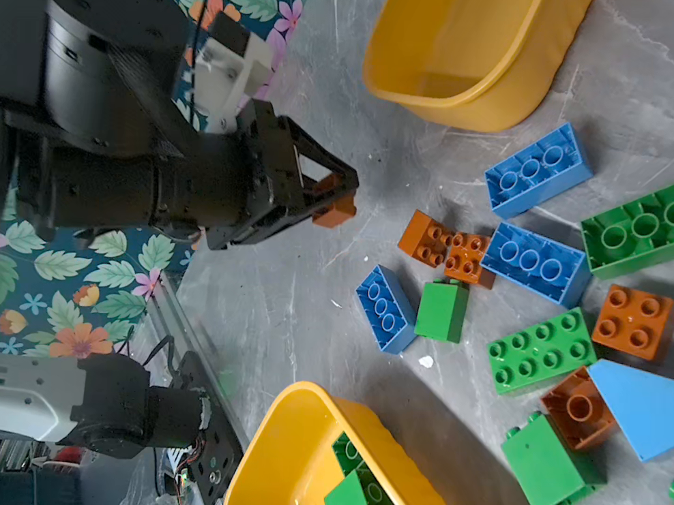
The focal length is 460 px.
<question>Is the pixel column number of the stray green brick at column 551, row 348 higher than that of the image's centre column?</question>
<answer>yes</answer>
<question>Suppose a robot drags the stray green brick at column 551, row 348 a little to the right. Relative to the image, is that away from the centre or toward the centre?</question>
<answer>away from the centre</answer>
